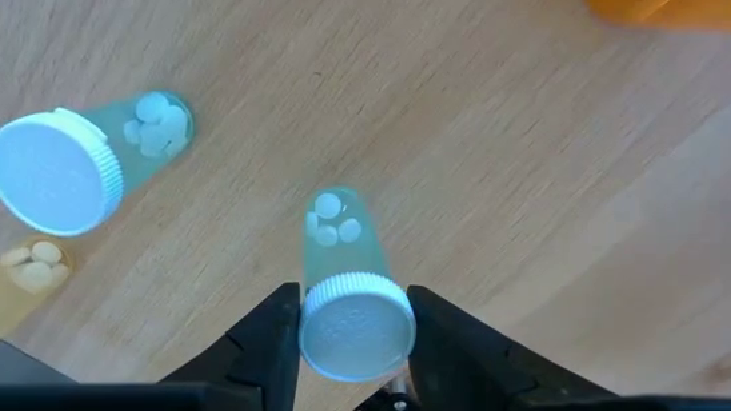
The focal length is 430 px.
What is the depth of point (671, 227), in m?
0.296
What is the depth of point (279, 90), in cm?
14.0
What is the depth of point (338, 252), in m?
0.127
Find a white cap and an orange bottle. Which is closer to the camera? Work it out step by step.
White cap: pixel (358, 326), depth ≈ 9.3 cm
Orange bottle: pixel (671, 7), depth ≈ 12.3 cm
Comparison: 9.3 < 12.3
Answer: white cap
